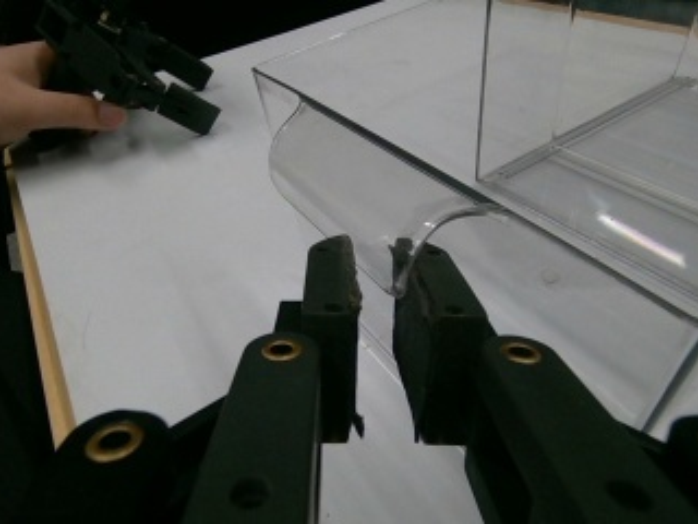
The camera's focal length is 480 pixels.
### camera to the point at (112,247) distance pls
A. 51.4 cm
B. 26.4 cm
B

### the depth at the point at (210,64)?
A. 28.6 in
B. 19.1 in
B

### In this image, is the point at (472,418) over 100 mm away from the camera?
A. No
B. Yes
A

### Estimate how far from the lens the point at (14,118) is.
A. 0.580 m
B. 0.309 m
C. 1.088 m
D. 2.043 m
B

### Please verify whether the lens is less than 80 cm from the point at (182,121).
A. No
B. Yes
B

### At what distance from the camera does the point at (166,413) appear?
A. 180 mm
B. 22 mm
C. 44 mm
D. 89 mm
A

